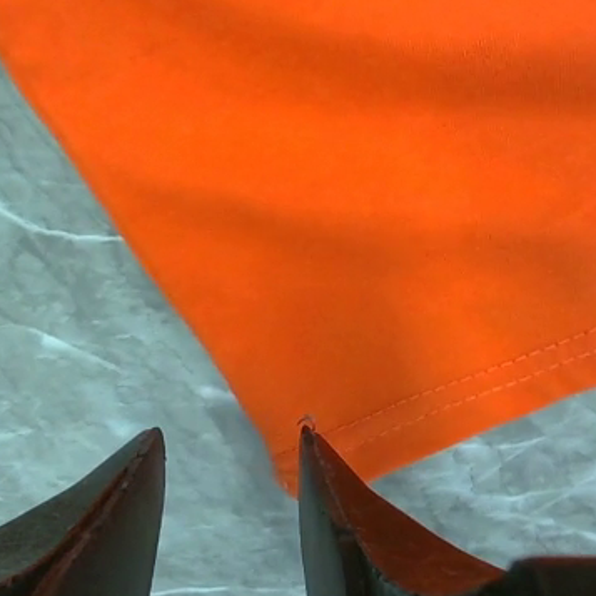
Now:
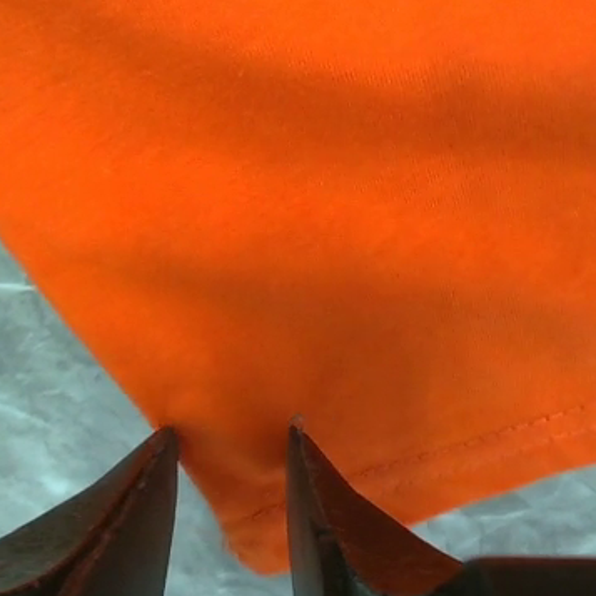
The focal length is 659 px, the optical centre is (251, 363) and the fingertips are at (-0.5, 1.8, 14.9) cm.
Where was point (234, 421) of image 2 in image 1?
[286, 356]
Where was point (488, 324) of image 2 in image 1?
[502, 256]
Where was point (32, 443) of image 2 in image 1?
[102, 387]
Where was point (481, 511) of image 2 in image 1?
[500, 440]
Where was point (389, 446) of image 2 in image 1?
[419, 376]
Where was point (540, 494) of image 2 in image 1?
[551, 421]
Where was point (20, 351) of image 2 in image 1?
[98, 298]
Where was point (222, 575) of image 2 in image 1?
[268, 514]
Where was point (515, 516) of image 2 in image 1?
[530, 444]
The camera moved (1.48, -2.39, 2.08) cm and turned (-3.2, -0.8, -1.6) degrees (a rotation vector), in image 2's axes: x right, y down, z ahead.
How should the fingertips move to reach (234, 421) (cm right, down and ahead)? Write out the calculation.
Same point in image 1: (286, 356)
Lens distortion: small
Corrected for the turn = (286, 356) rotated by (3.2, 0.8, 1.6) degrees = (296, 320)
Disparity in y = 320 - 421 = -101 px
Pixels from centre = 320 - 363 = -43 px
Depth = (focal length * move down - pixels from centre * move ahead) / disparity = (659 * (-2.39) - (-43) * 2.08) / (-101) = (-1575.01 - (-89.44)) / (-101) = -1485.57 / (-101) = 14.7 cm
Right of the camera = (x - centre x) * depth / focal length = (234 - 251) * 14.7 / 659 = -0.4 cm
Down from the camera = (y - centre y) * depth / focal length = (421 - 363) * 14.7 / 659 = 1.3 cm
Offset = (right, down, depth) - fingertips = (-0.4, 1.3, 14.7) - (-0.5, 1.8, 14.9) = (0.1, -0.5, -0.2) cm
Between the fingers? yes
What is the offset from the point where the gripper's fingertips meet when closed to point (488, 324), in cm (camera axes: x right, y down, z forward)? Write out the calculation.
Same point in image 1: (502, 256)
Lens distortion: small
Corrected for the turn = (502, 256) rotated by (3.2, 0.8, 1.6) degrees = (519, 224)
Disparity in y = 224 - 324 = -100 px
Pixels from centre = 224 - 363 = -139 px
Depth = (focal length * move down - pixels from centre * move ahead) / disparity = (659 * (-2.39) - (-139) * 2.08) / (-100) = (-1575.01 - (-289.12)) / (-100) = -1285.89 / (-100) = 12.9 cm
Right of the camera = (x - centre x) * depth / focal length = (488 - 251) * 12.9 / 659 = 4.6 cm
Down from the camera = (y - centre y) * depth / focal length = (324 - 363) * 12.9 / 659 = -0.8 cm
Offset = (right, down, depth) - fingertips = (4.6, -0.8, 12.9) - (-0.5, 1.8, 14.9) = (5.1, -2.6, -2.0) cm
Between the fingers? no
